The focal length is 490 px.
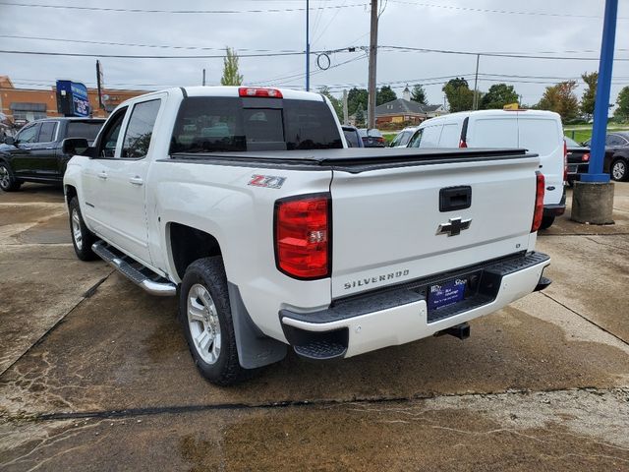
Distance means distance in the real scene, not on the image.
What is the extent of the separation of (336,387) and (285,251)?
1347 millimetres

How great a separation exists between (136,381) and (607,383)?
3231 mm

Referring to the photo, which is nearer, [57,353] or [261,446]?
[261,446]

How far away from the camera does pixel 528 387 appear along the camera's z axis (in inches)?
129

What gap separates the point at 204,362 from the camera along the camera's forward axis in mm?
3295

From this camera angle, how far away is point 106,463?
100 inches

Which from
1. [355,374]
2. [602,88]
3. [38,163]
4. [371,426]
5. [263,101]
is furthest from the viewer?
[38,163]

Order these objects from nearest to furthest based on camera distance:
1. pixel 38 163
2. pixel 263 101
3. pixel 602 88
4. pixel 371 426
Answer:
pixel 371 426 < pixel 263 101 < pixel 602 88 < pixel 38 163

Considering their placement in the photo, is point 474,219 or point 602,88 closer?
point 474,219

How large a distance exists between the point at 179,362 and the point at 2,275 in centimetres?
349

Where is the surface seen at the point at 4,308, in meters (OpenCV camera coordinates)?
(-3.00, 0.70, 4.73)

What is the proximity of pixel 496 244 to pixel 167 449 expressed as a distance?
7.64 ft

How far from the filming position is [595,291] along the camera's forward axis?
523cm

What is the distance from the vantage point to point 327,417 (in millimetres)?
2959

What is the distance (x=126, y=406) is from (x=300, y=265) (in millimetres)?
1609

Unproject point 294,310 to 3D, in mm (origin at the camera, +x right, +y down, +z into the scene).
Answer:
(-100, 369, 2436)

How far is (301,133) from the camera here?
14.9 ft

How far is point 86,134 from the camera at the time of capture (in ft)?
37.1

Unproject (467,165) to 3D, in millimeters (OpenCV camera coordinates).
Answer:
(885, -407, 2838)

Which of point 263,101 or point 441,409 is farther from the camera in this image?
point 263,101

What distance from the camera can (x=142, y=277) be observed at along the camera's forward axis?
13.4 feet

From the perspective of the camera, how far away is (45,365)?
11.8 feet

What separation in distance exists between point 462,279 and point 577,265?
4086mm
